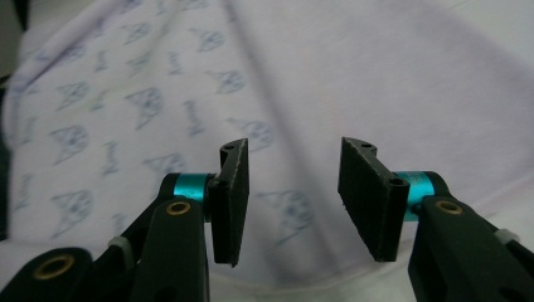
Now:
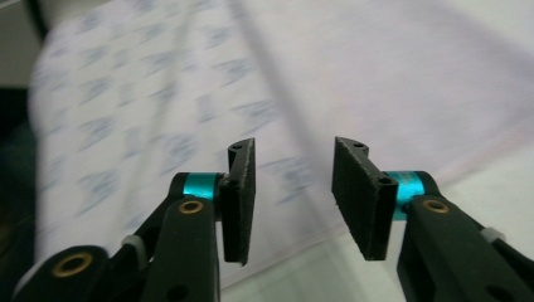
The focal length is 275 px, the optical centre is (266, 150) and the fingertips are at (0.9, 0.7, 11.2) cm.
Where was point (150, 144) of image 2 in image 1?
[133, 159]
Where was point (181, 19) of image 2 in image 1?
[170, 17]
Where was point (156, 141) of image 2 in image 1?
[140, 156]
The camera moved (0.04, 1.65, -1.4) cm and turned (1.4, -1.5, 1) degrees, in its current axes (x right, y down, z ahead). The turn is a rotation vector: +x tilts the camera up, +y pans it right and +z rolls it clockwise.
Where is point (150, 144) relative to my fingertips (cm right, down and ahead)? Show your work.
Same point in image 1: (133, 159)
Lens distortion: small
Corrected for the turn = (133, 159) rotated by (-1.4, 1.5, -1) degrees = (142, 168)
Shift in y = 168 − 144 = 24 px
Pixels from centre = 168 − 150 = 18 px
Depth = (focal length × move down − pixels from centre × move ahead) ÷ shift = (275 × 1.65 − 18 × (-1.4)) ÷ 24 = (453.75 − (-25.2)) ÷ 24 = 478.95 ÷ 24 = 20.0 cm
Right of the camera = (x − centre x) × depth ÷ focal length = (150 − 266) × 20.0 ÷ 275 = -8.4 cm
Down from the camera = (y − centre y) × depth ÷ focal length = (144 − 150) × 20.0 ÷ 275 = -0.4 cm
Offset = (right, down, depth) − fingertips = (-8.4, -0.4, 20.0) − (0.9, 0.7, 11.2) = (-9.3, -1.1, 8.8) cm
Between the fingers? no
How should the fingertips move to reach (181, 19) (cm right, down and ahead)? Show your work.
Same point in image 1: (170, 17)
Lens distortion: small
Corrected for the turn = (170, 17) rotated by (-1.4, 1.5, -1) degrees = (177, 28)
Shift in y = 28 − 19 = 9 px, too small to triangulate
Depth by eye ≈ 27.6 cm
Right of the camera ≈ -8.6 cm
Down from the camera ≈ -13.3 cm
Offset = (right, down, depth) − fingertips = (-8.6, -13.3, 27.6) − (0.9, 0.7, 11.2) = (-9.5, -14.0, 16.4) cm
Between the fingers? no
